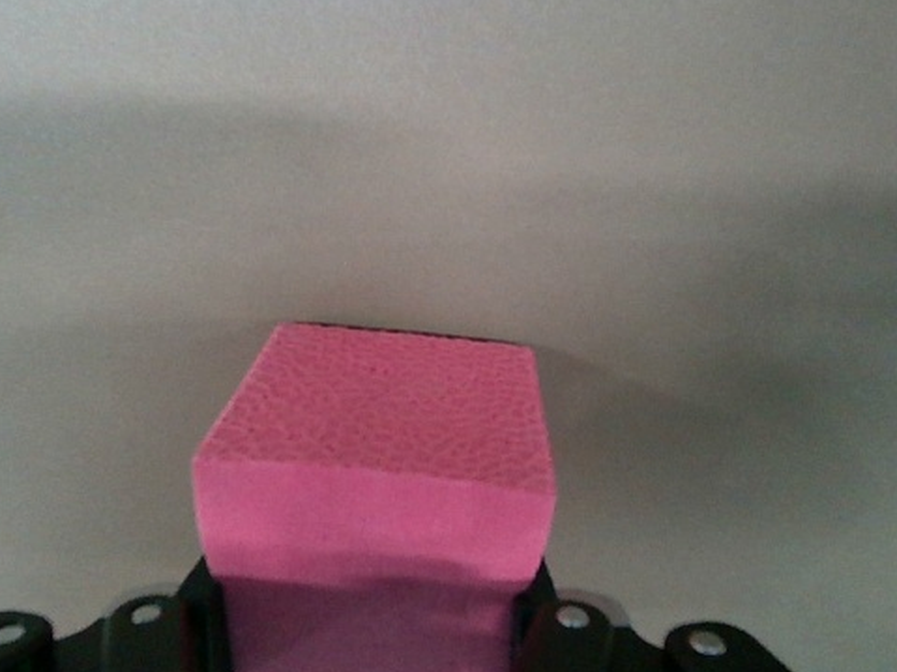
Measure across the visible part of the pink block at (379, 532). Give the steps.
Real size ~ 5.7 cm
Edges: (201, 532), (547, 532)
Size in pixels = 547 - 201 = 346 px
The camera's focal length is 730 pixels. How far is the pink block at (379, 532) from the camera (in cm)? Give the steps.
Distance = focal length * real size / size in pixels = 730 * 5.7 / 346 = 12.0 cm
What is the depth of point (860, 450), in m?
0.182
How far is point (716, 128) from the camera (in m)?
0.154
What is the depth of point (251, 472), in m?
0.114
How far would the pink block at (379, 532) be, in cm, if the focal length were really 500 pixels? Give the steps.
Distance = focal length * real size / size in pixels = 500 * 5.7 / 346 = 8.2 cm
